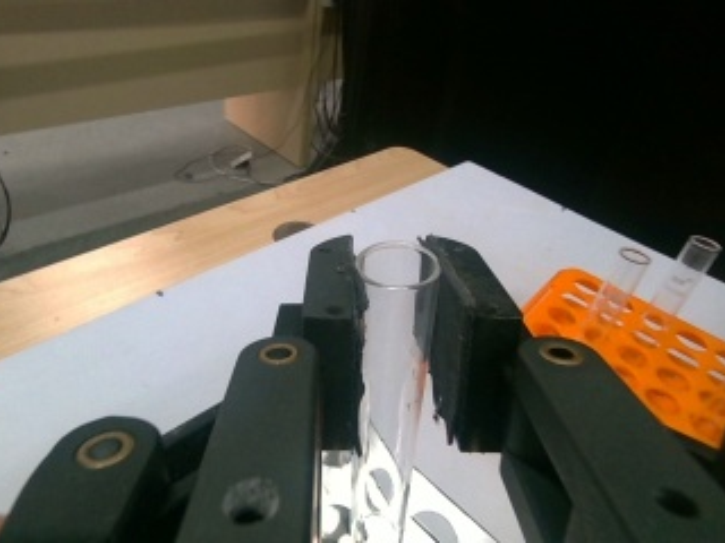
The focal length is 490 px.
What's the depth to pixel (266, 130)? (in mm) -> ~2004 mm.
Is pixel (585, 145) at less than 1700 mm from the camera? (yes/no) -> Yes.
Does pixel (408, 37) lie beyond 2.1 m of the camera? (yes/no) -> No.
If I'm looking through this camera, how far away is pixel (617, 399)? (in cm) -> ~6.4 cm.
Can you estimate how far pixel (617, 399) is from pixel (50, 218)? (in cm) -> ~176.1 cm.
